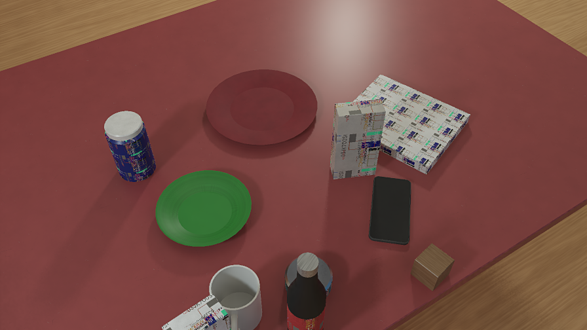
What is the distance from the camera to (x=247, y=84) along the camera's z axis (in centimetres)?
135.1

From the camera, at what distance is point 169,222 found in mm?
1071

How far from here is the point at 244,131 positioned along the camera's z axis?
1.241m

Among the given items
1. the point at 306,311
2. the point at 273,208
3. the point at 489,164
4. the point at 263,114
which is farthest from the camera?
the point at 263,114

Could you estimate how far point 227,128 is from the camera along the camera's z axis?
1.245 meters

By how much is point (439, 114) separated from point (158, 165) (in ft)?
2.105

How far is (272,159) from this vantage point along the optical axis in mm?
1197

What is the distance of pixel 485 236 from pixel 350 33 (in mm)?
704

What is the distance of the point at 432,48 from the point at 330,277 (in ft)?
2.529

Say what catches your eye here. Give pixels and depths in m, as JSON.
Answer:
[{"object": "phone", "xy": [390, 211], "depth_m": 1.095}, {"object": "jar", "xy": [130, 146], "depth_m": 1.070}, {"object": "plate", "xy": [261, 107], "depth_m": 1.303}, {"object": "block", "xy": [432, 266], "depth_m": 0.962}]

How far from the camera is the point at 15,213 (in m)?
1.101

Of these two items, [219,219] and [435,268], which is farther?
[219,219]

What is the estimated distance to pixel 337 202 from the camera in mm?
1119

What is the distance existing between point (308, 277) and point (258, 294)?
15.2 centimetres

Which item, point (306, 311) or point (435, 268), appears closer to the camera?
point (306, 311)

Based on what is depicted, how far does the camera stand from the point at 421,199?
1125 millimetres

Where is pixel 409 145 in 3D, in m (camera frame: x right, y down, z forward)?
(0.253, -0.042, 1.191)

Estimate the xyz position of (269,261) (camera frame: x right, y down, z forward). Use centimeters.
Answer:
(-4.5, 18.1, 102.7)
